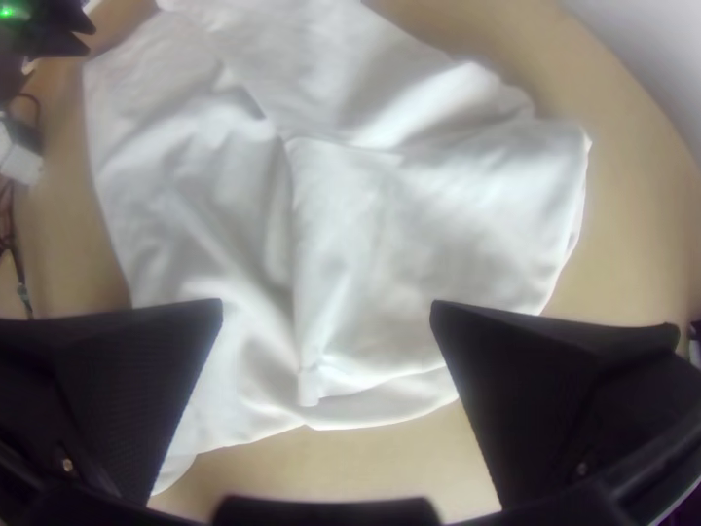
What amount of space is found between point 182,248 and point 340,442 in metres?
0.202

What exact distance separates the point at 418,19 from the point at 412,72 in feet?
0.279

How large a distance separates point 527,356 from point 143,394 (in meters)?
0.086

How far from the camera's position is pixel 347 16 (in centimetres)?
26.9

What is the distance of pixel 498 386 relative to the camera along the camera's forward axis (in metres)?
0.073

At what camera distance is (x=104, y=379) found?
0.050m

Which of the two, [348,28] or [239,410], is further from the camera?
[348,28]

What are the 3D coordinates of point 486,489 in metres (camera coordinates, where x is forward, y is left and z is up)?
(0.218, -0.116, -0.195)

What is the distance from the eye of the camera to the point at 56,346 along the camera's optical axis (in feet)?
0.125

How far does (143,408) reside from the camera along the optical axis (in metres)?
0.062

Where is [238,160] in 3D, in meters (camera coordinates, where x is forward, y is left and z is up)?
(0.268, 0.097, 0.088)

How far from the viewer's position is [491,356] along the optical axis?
76mm

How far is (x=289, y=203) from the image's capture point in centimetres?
25.1

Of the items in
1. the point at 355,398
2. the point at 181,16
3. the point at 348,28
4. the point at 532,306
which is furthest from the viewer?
the point at 181,16

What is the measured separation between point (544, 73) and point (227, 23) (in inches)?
13.68

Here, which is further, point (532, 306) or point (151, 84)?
point (151, 84)

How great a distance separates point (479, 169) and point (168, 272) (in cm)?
25.1

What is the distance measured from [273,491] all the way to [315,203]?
0.807 ft

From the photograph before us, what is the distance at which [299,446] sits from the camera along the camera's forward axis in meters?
0.238

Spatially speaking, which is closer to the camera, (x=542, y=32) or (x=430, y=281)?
(x=430, y=281)

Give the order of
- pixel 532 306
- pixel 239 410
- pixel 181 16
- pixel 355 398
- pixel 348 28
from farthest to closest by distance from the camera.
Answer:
pixel 181 16 → pixel 348 28 → pixel 355 398 → pixel 239 410 → pixel 532 306

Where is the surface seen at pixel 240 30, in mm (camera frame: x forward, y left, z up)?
(282, 116, 248)

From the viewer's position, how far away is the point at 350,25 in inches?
10.52
